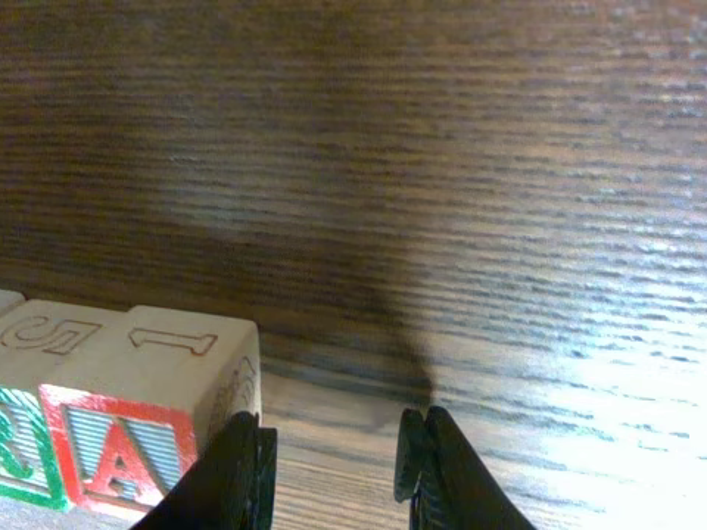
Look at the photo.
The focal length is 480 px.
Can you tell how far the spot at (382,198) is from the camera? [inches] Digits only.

3.4

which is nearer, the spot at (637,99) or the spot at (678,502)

spot at (637,99)

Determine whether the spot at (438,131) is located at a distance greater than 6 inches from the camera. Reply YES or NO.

NO

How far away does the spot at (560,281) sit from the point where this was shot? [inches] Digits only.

3.4

